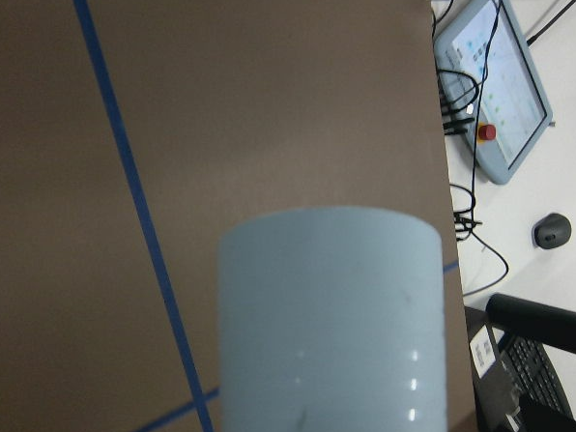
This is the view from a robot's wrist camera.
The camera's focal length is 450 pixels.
Camera-to-point at 73,273 range? Tell me briefly. 35.4 cm or so.
Farther one, the point at 563,132 or the point at 194,135? Tell me briefly. My answer is the point at 563,132.
Which object, the point at 462,146 or the point at 225,339, has more distance to the camera? Tell me briefly. Farther: the point at 462,146
What's the depth of the point at 351,95 in this frame? Tell me briefly. 49.4 cm from the camera.
Could you tell me how far apart the point at 462,146 and the point at 225,339 really are? Tell me briefly. They're about 71.8 cm apart.
Measure the straight-line distance from the point at 73,273 to the point at 20,137. Tell me briefly. ~10.9 cm
